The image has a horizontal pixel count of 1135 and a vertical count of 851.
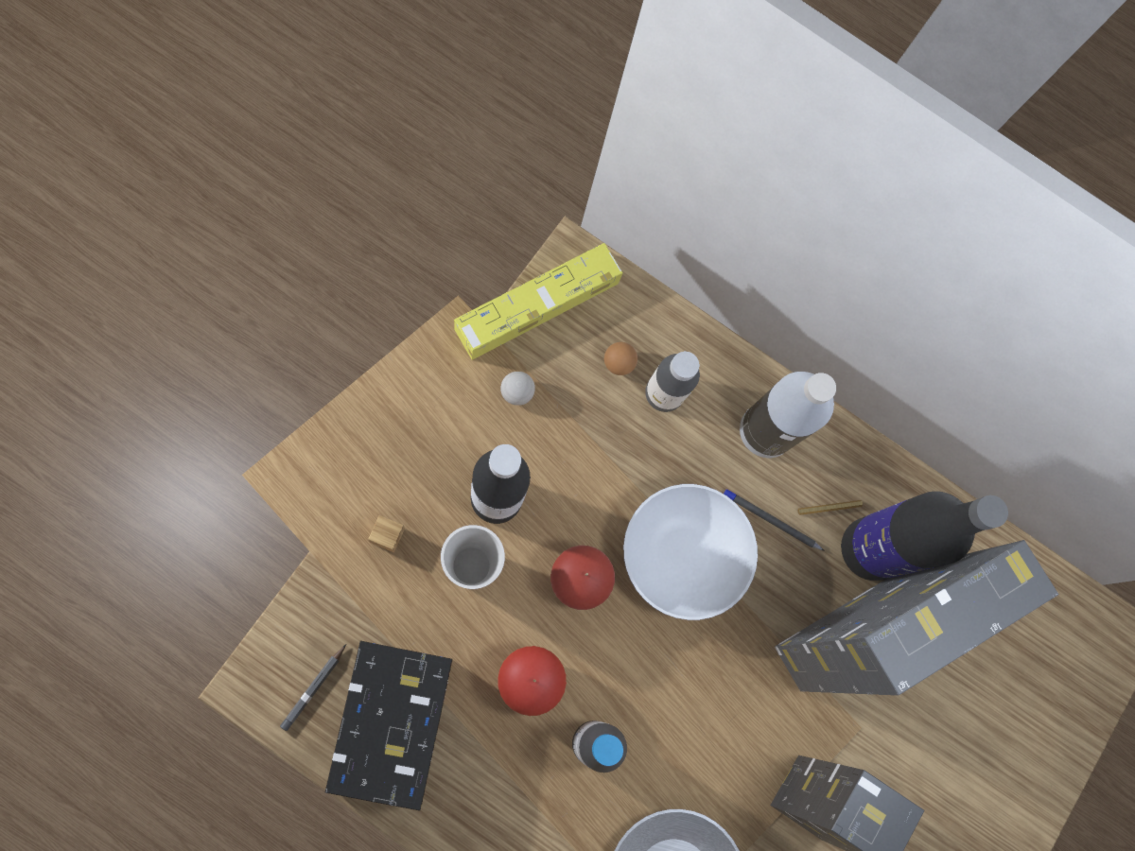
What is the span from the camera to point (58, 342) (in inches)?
84.73

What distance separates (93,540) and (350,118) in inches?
39.38

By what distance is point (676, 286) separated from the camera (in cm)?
157.5

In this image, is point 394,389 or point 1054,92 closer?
point 394,389

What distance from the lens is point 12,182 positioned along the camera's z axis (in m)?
2.215

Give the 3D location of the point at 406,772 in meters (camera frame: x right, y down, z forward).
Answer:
(-0.166, 0.358, 1.130)

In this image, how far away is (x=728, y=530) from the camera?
127.3cm

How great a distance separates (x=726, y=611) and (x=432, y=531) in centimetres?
35.1

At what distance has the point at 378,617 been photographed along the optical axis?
1.226 meters

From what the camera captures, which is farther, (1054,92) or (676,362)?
(1054,92)

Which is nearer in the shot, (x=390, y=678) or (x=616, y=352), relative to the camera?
(x=390, y=678)

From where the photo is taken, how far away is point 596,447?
1.295 meters

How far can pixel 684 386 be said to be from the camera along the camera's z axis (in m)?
1.220

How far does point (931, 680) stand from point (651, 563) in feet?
1.158

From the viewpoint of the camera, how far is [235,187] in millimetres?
2259

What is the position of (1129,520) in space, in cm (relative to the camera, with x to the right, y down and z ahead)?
(69.2, 11.7, 135.1)

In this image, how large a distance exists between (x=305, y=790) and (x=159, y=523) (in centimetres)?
57.4
